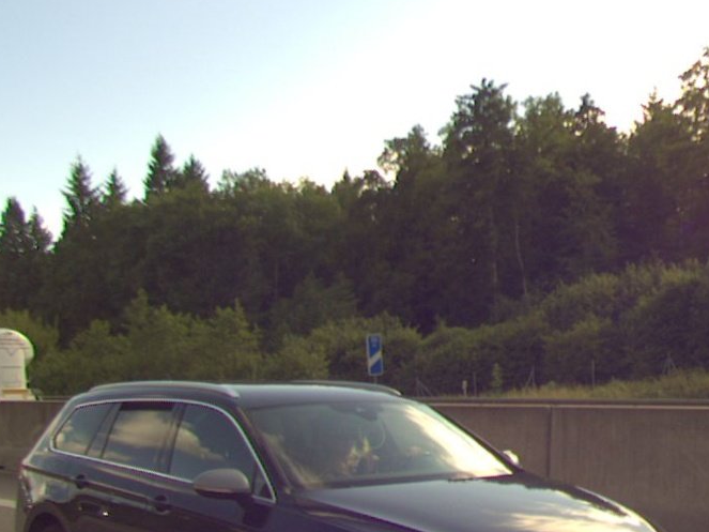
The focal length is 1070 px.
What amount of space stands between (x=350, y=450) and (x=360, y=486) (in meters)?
0.23

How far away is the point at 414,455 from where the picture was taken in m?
5.87

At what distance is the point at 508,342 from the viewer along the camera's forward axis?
51.6m

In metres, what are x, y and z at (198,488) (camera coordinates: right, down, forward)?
(-0.67, 0.96, 4.86)

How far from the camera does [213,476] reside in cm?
494

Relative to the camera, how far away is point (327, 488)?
6107 millimetres

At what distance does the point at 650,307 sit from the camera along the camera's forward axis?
4522 cm

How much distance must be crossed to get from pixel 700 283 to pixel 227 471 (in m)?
41.4

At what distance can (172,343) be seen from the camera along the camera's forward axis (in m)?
62.3

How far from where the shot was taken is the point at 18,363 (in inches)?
1889

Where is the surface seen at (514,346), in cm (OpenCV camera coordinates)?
(780, 373, 5101)

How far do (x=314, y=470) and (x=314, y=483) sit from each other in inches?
2.7

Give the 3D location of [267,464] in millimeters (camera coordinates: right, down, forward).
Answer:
(-390, 904, 5089)

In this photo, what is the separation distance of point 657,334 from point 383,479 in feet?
133

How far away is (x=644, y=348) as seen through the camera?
46.3m

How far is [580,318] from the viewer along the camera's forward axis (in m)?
51.7

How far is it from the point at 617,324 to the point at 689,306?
5683 mm
